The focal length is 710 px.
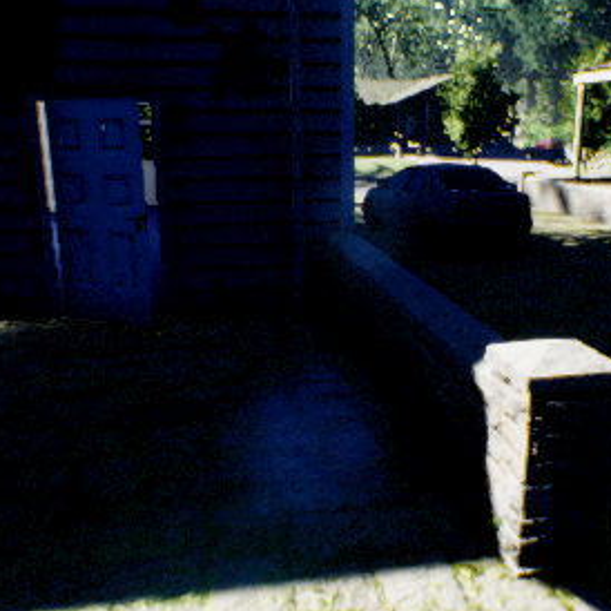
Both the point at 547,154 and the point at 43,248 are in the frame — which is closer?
the point at 43,248

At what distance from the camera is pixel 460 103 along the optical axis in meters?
34.7

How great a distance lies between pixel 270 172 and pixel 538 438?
17.1 feet

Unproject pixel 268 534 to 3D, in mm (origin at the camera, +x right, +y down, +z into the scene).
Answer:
(-174, 1142, 3557)

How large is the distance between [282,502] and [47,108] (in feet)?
16.6

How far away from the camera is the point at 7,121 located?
281 inches

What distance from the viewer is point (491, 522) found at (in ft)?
10.9

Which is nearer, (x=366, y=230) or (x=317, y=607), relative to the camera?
(x=317, y=607)

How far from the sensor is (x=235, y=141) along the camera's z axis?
7470mm

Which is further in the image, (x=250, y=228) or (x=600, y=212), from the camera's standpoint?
(x=600, y=212)

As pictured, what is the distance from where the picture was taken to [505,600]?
9.83 feet

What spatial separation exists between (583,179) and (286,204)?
17471mm

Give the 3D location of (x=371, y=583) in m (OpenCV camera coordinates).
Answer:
(0.30, 1.24, 3.15)

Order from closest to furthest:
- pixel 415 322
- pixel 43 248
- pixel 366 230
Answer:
pixel 415 322, pixel 43 248, pixel 366 230

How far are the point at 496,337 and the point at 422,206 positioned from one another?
10749 millimetres

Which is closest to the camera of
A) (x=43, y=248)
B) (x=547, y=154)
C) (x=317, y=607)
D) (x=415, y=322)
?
(x=317, y=607)

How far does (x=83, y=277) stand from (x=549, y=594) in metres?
5.75

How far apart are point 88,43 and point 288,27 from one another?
1.97 m

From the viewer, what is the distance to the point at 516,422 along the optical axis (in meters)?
3.05

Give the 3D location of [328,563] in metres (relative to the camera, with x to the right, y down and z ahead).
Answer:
(0.12, 1.20, 3.30)

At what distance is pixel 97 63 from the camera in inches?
280

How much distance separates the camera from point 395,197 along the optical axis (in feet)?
50.6

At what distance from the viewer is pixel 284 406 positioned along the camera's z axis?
16.9ft
